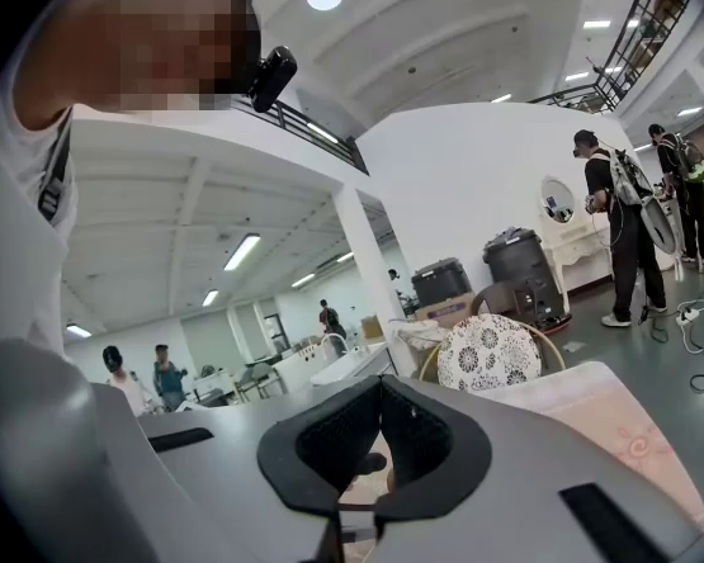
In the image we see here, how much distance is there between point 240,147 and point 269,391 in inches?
170.73

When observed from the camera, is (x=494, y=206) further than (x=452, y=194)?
No

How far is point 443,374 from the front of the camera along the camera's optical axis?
668mm

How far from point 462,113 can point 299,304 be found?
19.232 feet

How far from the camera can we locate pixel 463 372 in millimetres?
629

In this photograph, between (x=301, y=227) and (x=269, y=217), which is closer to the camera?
(x=269, y=217)

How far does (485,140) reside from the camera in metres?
1.81

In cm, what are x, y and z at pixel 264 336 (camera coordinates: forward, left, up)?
(544.5, 263.3, -162.5)

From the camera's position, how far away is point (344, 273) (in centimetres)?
595.7

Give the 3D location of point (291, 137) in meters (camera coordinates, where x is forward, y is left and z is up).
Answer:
(1.554, 0.607, 1.350)

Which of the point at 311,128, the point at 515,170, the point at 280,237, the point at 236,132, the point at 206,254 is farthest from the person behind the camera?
the point at 280,237

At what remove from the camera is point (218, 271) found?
355.0cm

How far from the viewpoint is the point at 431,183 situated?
2338 millimetres

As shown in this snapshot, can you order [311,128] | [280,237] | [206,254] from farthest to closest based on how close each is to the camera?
[280,237], [206,254], [311,128]

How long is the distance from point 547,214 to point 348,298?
16.973 feet

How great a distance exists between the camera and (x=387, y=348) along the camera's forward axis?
1.82 meters

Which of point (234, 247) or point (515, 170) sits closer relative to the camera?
point (515, 170)

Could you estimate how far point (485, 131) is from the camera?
178.5cm

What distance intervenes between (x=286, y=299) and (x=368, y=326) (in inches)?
103.97

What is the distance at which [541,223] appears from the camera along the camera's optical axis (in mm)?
1601

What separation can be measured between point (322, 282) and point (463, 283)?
4.69 m

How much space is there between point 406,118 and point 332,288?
4705 mm

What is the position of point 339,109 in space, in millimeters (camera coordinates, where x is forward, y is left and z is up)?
(3567, 405, 3938)
